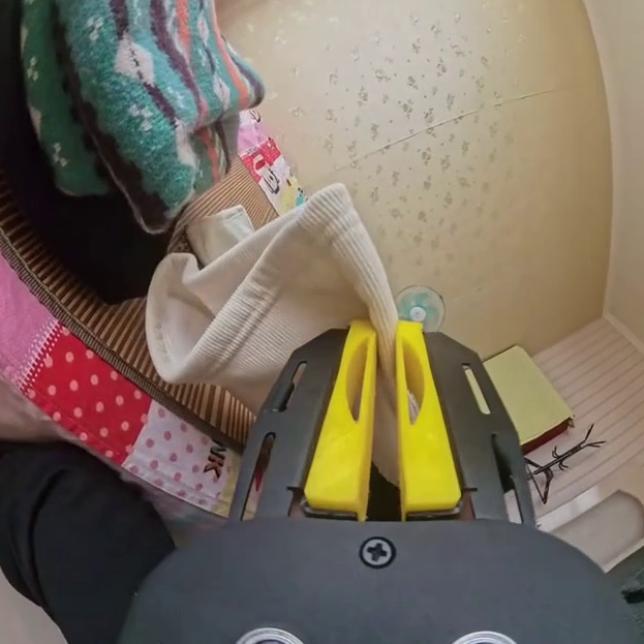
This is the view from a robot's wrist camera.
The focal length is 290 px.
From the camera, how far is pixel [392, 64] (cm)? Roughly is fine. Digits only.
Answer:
128
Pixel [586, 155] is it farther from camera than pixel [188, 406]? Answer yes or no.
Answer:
yes
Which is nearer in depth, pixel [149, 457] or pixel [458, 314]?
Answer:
pixel [149, 457]
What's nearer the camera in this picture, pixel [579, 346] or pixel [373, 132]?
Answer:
pixel [373, 132]
